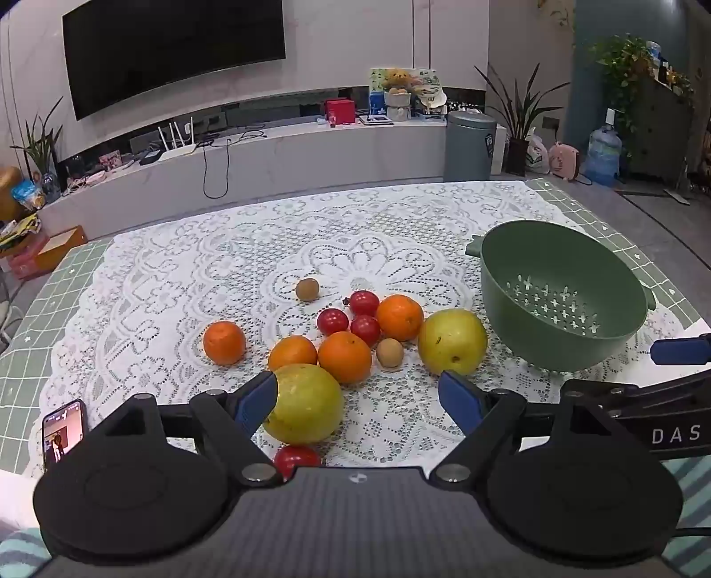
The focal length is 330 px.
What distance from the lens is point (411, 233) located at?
496mm

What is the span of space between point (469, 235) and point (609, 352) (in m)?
0.30

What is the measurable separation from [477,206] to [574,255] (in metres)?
0.25

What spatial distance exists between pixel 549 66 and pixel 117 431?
8.438ft

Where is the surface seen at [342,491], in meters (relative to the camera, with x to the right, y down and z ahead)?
(-0.003, 0.037, 0.055)

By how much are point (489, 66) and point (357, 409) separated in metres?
2.14

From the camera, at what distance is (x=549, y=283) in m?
0.38

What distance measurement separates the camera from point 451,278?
0.41 metres

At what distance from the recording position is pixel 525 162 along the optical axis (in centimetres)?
177.7

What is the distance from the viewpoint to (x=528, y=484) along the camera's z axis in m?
0.05

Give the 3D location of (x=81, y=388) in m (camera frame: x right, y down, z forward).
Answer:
(-0.327, 0.109, 0.282)

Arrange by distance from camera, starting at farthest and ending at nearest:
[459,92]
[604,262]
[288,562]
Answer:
[459,92], [604,262], [288,562]

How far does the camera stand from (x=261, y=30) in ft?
3.83

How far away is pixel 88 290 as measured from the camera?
1.394 feet

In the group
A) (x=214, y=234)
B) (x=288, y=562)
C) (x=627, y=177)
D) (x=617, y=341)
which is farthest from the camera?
(x=627, y=177)

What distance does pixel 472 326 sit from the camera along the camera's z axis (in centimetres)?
27.0

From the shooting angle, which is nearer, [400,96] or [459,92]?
[400,96]

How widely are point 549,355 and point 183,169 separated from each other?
65.88 inches

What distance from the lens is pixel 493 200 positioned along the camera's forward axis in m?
0.58

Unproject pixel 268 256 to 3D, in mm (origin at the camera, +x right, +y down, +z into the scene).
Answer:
(-127, -58, 462)

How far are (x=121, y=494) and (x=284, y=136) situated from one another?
163.1 cm

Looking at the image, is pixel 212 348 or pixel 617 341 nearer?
pixel 617 341
